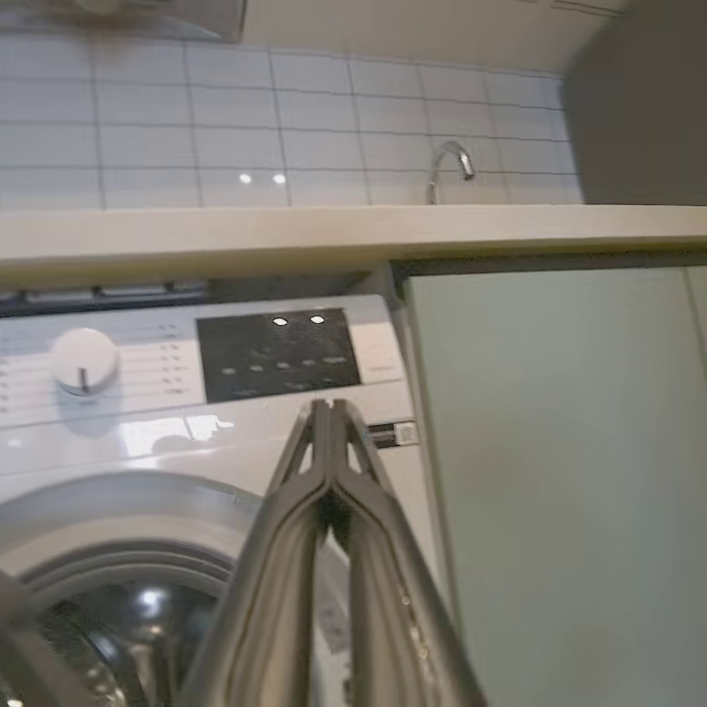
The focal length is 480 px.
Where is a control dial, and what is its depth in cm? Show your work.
Pixel: (83, 350)
Endpoints: (51, 361), (118, 361)
Span in pixels = 118 - 51 = 67 px
Real span ≈ 5.2 cm
Distance = focal length × real span / span in pixels = 480 × 5.2 / 67 = 37.3 cm
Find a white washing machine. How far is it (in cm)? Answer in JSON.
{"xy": [62, 440], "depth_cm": 38.8}
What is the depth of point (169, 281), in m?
0.48
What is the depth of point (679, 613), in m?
0.49
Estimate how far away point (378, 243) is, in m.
0.46
